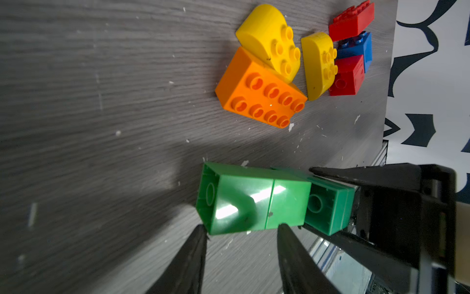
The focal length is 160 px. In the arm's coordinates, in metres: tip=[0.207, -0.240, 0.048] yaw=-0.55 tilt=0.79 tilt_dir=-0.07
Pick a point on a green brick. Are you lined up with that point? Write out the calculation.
Green brick: at (247, 198)
Going straight down, the gripper lands at: (239, 234)
Gap right in the picture ≈ 0.006 m
Gap up in the picture ≈ 0.019 m
Picture right, in the arm's axes = (cos(yaw), sin(yaw)) = (cos(-0.55), sin(-0.55)) = (0.853, -0.523)
Picture up, in the arm's axes = (-sin(yaw), cos(yaw)) = (0.523, 0.853)
Move = gap right · picture right + gap up · picture up = 0.006 · (0.853, -0.523) + 0.019 · (0.523, 0.853) = (0.015, 0.013) m
Goal = tip + move = (0.207, -0.240) + (0.015, 0.013) = (0.222, -0.227) m
Distance to move = √(0.015² + 0.013²) = 0.01985 m
Lined up (within 0.02 m)? 0.01985 < 0.02, so yes
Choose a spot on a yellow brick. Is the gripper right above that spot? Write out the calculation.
Yellow brick: at (265, 35)
Going straight down, the gripper lands at: (239, 234)
Gap right in the picture ≈ 0.035 m
Gap up in the picture ≈ 0.114 m
Picture right, in the arm's axes = (cos(yaw), sin(yaw)) = (cos(-0.55), sin(-0.55)) = (0.853, -0.523)
Picture up, in the arm's axes = (-sin(yaw), cos(yaw)) = (0.523, 0.853)
Move = gap right · picture right + gap up · picture up = 0.035 · (0.853, -0.523) + 0.114 · (0.523, 0.853) = (0.089, 0.079) m
Goal = tip + move = (0.207, -0.240) + (0.089, 0.079) = (0.296, -0.161) m
Distance to move = √(0.089² + 0.079²) = 0.119 m
Lined up (within 0.02 m)? 0.119 ≥ 0.02, so no
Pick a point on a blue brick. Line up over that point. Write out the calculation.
Blue brick: at (355, 46)
Going straight down, the gripper lands at: (239, 234)
Gap right in the picture ≈ 0.203 m
Gap up in the picture ≈ 0.147 m
Picture right, in the arm's axes = (cos(yaw), sin(yaw)) = (cos(-0.55), sin(-0.55)) = (0.853, -0.523)
Picture up, in the arm's axes = (-sin(yaw), cos(yaw)) = (0.523, 0.853)
Move = gap right · picture right + gap up · picture up = 0.203 · (0.853, -0.523) + 0.147 · (0.523, 0.853) = (0.250, 0.019) m
Goal = tip + move = (0.207, -0.240) + (0.250, 0.019) = (0.457, -0.221) m
Distance to move = √(0.250² + 0.019²) = 0.251 m
Lined up to begin with (within 0.02 m)? 0.251 ≥ 0.02, so no
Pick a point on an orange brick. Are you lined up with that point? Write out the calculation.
Orange brick: at (253, 93)
Going straight down, the gripper lands at: (239, 234)
Gap right in the picture ≈ 0.018 m
Gap up in the picture ≈ 0.076 m
Picture right, in the arm's axes = (cos(yaw), sin(yaw)) = (cos(-0.55), sin(-0.55)) = (0.853, -0.523)
Picture up, in the arm's axes = (-sin(yaw), cos(yaw)) = (0.523, 0.853)
Move = gap right · picture right + gap up · picture up = 0.018 · (0.853, -0.523) + 0.076 · (0.523, 0.853) = (0.055, 0.055) m
Goal = tip + move = (0.207, -0.240) + (0.055, 0.055) = (0.262, -0.185) m
Distance to move = √(0.055² + 0.055²) = 0.078 m
Lined up (within 0.02 m)? 0.078 ≥ 0.02, so no
